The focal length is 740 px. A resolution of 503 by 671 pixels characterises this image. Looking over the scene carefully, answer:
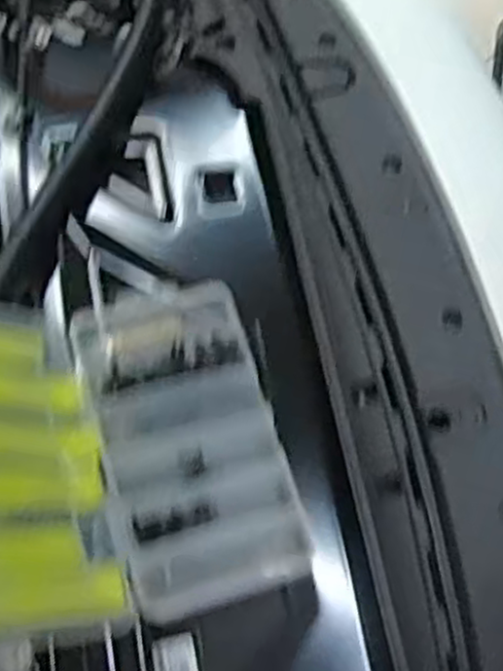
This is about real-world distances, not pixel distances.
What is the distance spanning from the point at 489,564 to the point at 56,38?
1.785 feet

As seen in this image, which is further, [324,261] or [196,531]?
[324,261]

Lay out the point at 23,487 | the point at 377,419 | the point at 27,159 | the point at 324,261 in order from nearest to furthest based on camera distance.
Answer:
1. the point at 23,487
2. the point at 377,419
3. the point at 324,261
4. the point at 27,159

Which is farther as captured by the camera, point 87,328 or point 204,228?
point 204,228

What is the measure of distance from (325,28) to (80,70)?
0.20 meters

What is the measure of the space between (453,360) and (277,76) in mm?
271

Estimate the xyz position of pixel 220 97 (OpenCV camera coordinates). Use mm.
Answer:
(-19, -176, 613)

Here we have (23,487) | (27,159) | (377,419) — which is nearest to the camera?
(23,487)

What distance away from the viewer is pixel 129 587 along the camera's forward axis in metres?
0.41

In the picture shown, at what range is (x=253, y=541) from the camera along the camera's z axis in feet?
1.44

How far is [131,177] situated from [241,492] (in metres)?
0.26

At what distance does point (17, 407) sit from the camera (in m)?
0.45

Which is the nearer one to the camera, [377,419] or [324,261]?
[377,419]

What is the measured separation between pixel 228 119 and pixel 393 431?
28.0cm

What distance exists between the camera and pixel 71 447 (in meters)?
0.45

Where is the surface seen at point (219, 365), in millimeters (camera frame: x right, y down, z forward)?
(-19, 22, 485)

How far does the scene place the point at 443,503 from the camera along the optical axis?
0.44 meters

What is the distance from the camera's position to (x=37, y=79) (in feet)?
2.10

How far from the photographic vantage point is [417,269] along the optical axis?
1.684ft

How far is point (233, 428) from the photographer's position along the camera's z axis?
18.52 inches

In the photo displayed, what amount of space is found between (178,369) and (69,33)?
1.141 ft

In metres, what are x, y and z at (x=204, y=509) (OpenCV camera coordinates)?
(-0.028, 0.107, 0.448)

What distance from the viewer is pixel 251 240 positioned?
0.58 m
